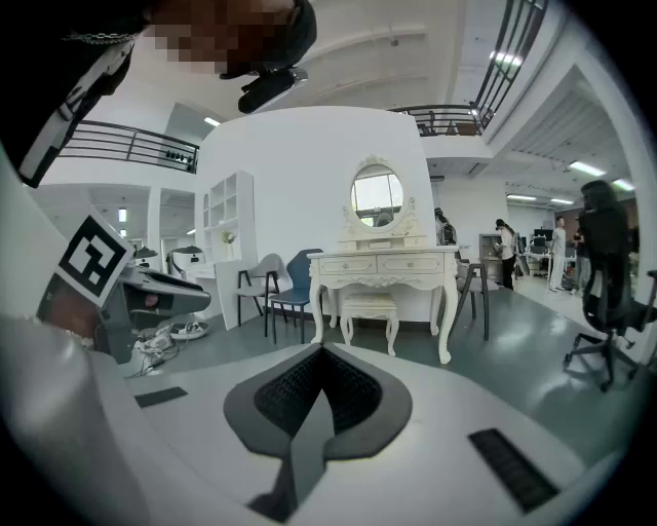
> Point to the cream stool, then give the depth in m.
x=371, y=311, 0.94 m
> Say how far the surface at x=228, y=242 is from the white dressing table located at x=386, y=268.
1.64 m
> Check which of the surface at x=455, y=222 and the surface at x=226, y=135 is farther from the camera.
the surface at x=455, y=222
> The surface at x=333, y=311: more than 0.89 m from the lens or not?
yes
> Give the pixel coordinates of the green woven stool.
not found
